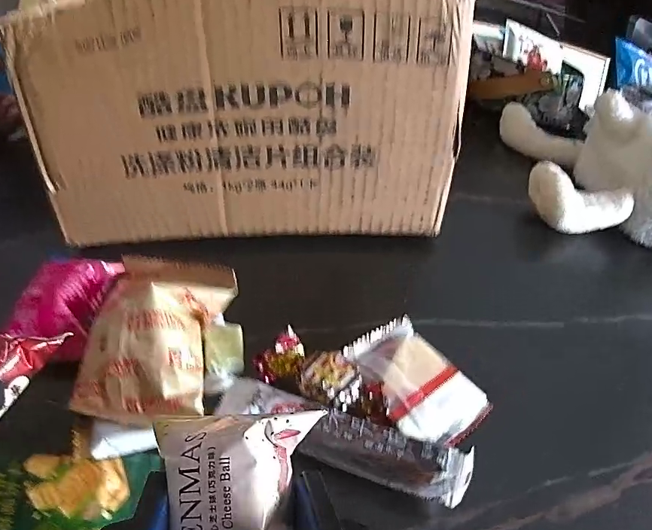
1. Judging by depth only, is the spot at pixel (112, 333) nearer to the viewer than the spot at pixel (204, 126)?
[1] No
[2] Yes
[2] Yes
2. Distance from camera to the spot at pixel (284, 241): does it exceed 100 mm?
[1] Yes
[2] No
[1] Yes
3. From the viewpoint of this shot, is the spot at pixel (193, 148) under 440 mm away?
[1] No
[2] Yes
[2] Yes
